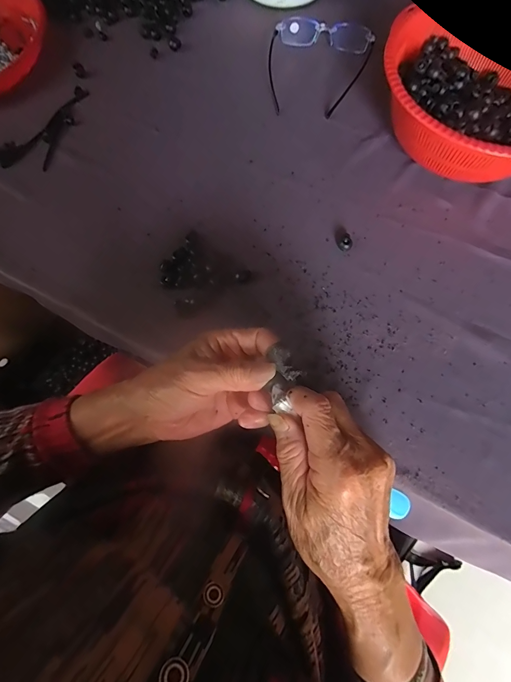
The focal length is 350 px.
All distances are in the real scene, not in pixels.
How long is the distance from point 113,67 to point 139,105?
0.09 metres

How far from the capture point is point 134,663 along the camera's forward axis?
0.18 metres

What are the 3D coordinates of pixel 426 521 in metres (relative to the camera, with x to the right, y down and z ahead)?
(0.165, 0.174, 0.335)

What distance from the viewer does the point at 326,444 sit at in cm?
20.5

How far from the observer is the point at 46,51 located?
492 millimetres

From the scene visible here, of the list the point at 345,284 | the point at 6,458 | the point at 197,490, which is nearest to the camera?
the point at 6,458

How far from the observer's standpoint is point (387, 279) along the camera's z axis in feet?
1.26

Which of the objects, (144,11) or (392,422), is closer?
(392,422)

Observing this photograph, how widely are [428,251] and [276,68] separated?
0.33 m

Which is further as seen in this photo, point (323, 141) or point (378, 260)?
point (323, 141)

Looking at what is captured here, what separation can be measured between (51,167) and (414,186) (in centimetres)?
45.1

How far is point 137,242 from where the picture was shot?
0.41 m

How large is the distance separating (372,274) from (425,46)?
0.28 m

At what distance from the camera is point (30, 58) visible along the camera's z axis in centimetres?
48.5

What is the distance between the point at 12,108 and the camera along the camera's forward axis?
475 millimetres

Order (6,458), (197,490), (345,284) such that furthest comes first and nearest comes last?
1. (345,284)
2. (197,490)
3. (6,458)

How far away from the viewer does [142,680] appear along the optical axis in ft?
0.59

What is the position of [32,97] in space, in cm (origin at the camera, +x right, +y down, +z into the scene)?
(-30.5, -33.3, 47.6)

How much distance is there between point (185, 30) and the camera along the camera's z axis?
0.51 meters

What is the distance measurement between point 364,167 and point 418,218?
93 millimetres

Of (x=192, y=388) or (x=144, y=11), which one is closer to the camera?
(x=192, y=388)

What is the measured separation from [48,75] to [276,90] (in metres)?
0.32

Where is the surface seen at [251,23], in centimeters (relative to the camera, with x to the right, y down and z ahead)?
(-0.6, -45.9, 50.2)
